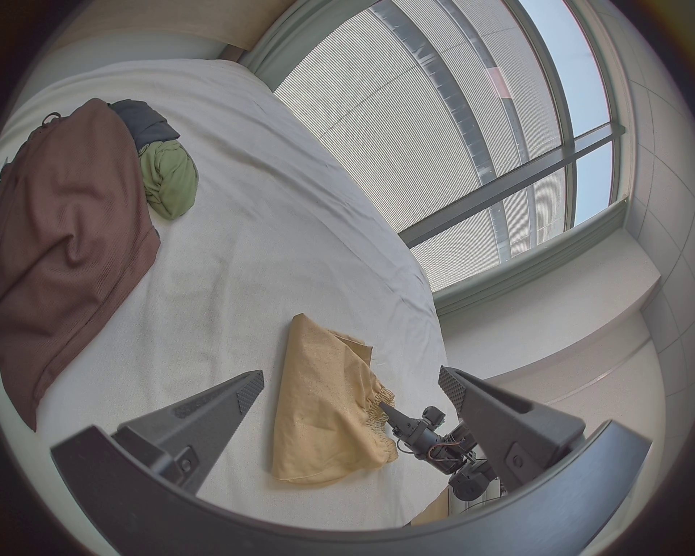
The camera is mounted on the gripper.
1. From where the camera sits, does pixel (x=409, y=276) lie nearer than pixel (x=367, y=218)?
no
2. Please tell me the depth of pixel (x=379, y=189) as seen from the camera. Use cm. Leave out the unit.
121.0
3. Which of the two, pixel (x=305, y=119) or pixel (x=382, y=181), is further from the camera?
pixel (x=382, y=181)
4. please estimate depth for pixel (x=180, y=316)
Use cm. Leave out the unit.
17.6
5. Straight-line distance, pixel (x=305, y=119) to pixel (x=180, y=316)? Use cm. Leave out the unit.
118.4
